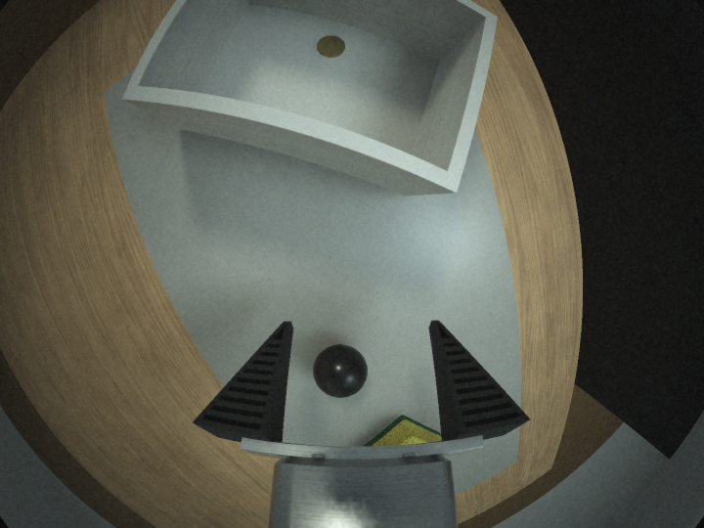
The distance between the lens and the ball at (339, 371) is 16.6 centimetres.
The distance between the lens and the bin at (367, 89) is 16.1 centimetres.
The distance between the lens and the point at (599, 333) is 41.5 centimetres.
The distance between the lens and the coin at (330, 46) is 14.7 centimetres.
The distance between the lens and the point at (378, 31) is 14.6 centimetres.
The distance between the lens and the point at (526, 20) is 27.2 centimetres.
